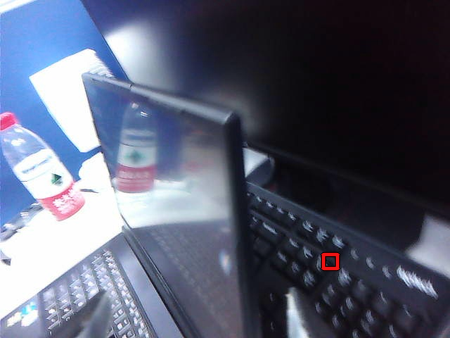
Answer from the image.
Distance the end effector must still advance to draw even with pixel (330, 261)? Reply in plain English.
About 14.9 centimeters.
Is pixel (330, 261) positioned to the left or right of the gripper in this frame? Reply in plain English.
Right, judging by the image.
